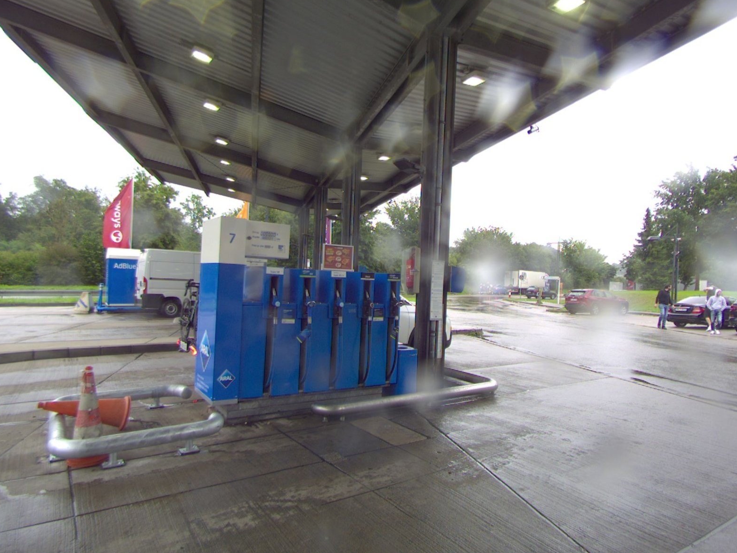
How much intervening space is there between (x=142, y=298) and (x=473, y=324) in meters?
11.6

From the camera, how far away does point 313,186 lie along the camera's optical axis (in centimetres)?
1770

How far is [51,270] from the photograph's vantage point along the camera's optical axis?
1444 inches

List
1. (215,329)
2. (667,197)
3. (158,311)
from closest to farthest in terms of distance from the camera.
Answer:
(215,329), (158,311), (667,197)

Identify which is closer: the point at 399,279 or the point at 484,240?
the point at 399,279

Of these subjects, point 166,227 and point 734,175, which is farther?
point 734,175

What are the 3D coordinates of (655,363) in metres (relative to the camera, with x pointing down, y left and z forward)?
(1.58, -5.39, 8.92)

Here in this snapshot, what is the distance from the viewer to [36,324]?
12615 millimetres

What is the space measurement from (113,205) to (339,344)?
24697 mm

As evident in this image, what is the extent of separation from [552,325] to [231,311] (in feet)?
48.2

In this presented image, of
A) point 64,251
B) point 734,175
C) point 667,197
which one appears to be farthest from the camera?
point 667,197

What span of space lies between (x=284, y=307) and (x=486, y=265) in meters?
75.4

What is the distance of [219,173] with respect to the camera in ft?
68.2

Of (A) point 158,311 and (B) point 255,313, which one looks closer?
(B) point 255,313

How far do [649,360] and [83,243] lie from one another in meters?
42.3

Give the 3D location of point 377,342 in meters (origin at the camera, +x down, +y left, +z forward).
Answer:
(0.78, -0.10, 5.67)

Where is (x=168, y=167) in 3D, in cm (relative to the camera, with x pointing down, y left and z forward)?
(-454, 868, 1986)

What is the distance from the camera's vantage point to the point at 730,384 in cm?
729

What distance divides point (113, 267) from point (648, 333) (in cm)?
2238

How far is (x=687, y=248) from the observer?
53696 millimetres

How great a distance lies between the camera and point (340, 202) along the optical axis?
1209cm

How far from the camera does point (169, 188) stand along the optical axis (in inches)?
1732

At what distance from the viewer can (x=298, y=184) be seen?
20272mm
